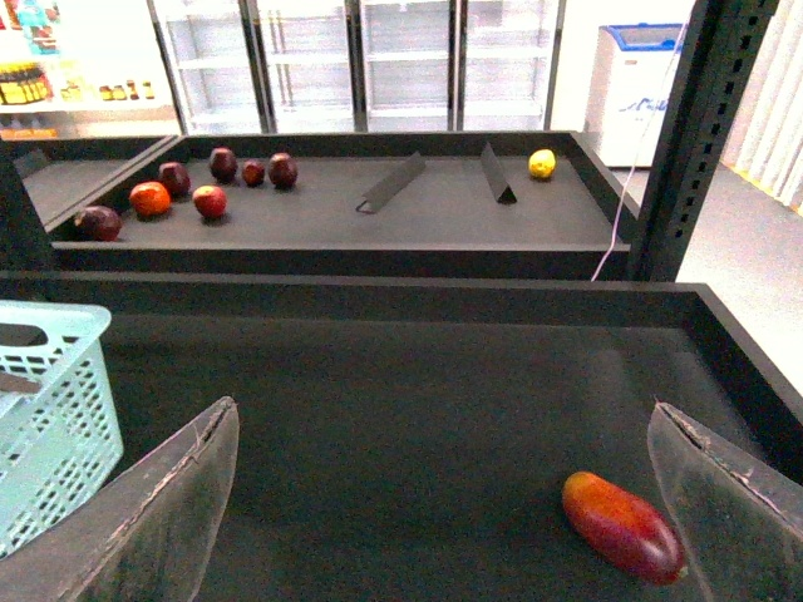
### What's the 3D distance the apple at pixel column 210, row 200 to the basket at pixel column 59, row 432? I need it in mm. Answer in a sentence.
Measured point to point, the apple at pixel column 210, row 200 and the basket at pixel column 59, row 432 are 765 mm apart.

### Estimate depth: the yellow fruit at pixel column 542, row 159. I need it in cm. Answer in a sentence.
The distance from the camera to the yellow fruit at pixel column 542, row 159 is 127.2 cm.

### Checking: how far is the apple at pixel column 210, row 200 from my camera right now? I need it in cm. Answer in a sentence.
Along the camera's viewing axis, the apple at pixel column 210, row 200 is 115.3 cm out.

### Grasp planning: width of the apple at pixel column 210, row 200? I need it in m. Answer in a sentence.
The width of the apple at pixel column 210, row 200 is 0.073 m.

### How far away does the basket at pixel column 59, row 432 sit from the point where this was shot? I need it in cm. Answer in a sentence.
The range from the camera to the basket at pixel column 59, row 432 is 49.2 cm.

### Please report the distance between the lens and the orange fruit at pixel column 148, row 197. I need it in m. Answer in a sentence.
From the lens, the orange fruit at pixel column 148, row 197 is about 1.186 m away.

